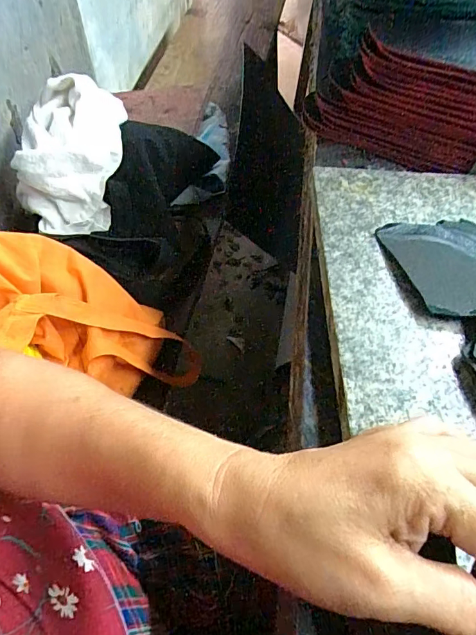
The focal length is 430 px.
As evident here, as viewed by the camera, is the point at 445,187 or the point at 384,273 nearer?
the point at 384,273

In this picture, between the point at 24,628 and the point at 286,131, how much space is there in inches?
28.66

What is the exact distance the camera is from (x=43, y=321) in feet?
1.51

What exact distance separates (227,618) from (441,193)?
1.321 feet

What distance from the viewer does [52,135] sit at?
2.002 feet

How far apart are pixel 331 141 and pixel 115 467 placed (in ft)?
1.24

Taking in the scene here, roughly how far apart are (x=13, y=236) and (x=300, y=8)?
219.6 cm

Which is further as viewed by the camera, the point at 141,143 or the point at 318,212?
the point at 141,143

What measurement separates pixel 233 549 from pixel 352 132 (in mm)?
391

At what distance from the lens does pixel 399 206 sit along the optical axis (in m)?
0.36

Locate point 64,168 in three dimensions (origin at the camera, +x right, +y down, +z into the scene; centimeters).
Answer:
(-24.0, -20.6, 59.3)

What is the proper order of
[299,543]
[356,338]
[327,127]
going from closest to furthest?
[299,543] → [356,338] → [327,127]

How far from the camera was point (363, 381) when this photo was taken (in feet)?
0.88

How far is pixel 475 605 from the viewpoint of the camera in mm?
142

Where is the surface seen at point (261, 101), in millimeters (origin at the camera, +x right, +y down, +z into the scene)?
(47, -427, 842)

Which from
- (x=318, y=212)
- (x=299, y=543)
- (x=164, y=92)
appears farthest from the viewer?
(x=164, y=92)

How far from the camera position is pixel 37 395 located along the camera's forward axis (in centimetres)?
25.0

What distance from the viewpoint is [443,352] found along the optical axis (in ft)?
0.92

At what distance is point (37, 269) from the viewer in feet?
1.54

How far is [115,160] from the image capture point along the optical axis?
0.61 meters

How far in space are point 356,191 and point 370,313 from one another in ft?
0.41

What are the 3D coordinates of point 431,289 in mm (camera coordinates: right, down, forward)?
(135, -19, 296)

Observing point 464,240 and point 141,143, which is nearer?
point 464,240
